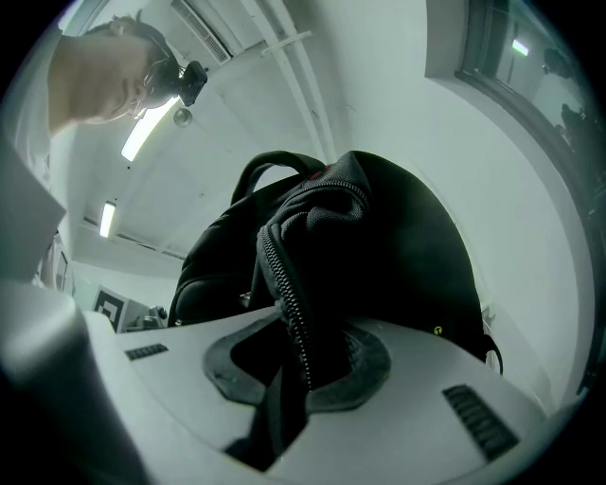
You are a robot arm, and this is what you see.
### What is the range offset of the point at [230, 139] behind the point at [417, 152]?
roughly 0.96 metres

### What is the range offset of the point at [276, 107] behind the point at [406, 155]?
roughly 0.64 metres

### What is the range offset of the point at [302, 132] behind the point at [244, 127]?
roughly 0.29 metres

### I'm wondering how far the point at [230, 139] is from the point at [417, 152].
roughly 2.16 metres

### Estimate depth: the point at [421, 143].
roughly 0.59 metres

